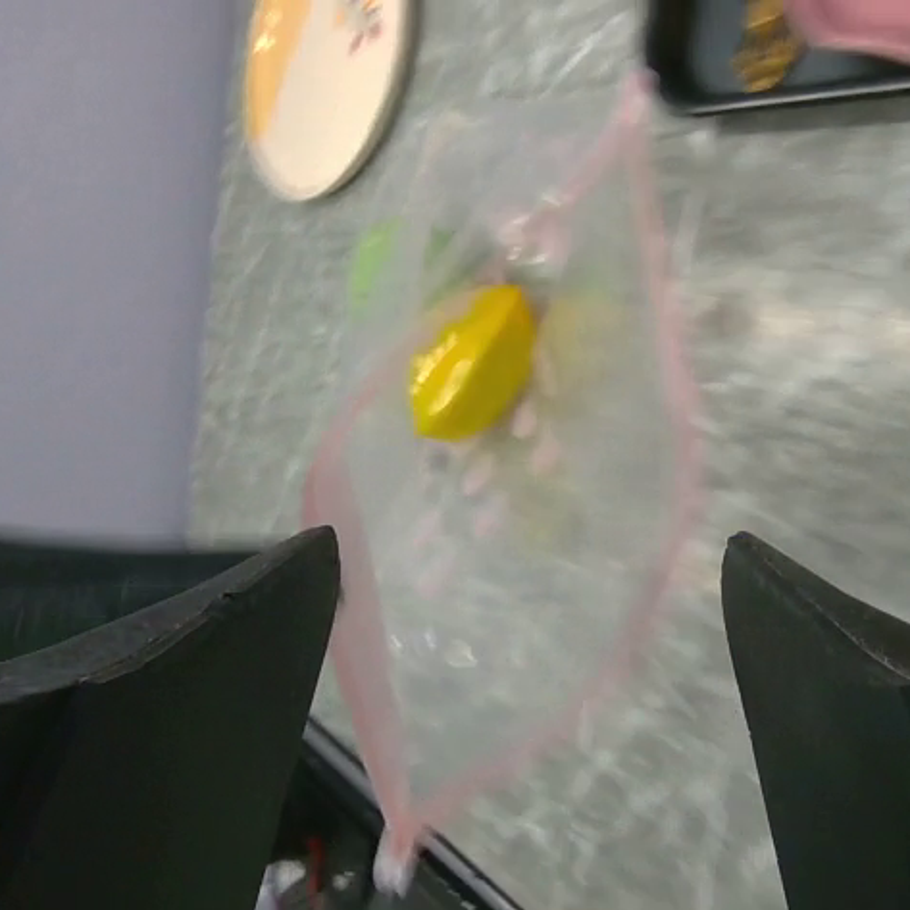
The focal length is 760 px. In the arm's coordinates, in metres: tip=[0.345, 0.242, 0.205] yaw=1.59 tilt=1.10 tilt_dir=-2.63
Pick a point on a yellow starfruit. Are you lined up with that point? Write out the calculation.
Yellow starfruit: at (474, 360)
Going straight down, the gripper lands at: (881, 518)
Gap right in the picture ≈ -0.180 m
Gap up in the picture ≈ 0.073 m
Picture right, in the arm's axes = (cos(yaw), sin(yaw)) = (cos(1.59), sin(1.59)) = (-0.019, 1.000)
Picture up, in the arm's axes = (-sin(yaw), cos(yaw)) = (-1.000, -0.019)
Move = gap right × picture right + gap up × picture up = -0.180 × (-0.019, 1.000) + 0.073 × (-1.000, -0.019) = (-0.070, -0.181) m
New position = tip + move = (0.345, 0.242) + (-0.070, -0.181) = (0.275, 0.061) m
Length of the move = √((-0.070)² + (-0.181)²) = 0.194 m
Lined up (within 0.02 m)? 0.194 ≥ 0.02, so no
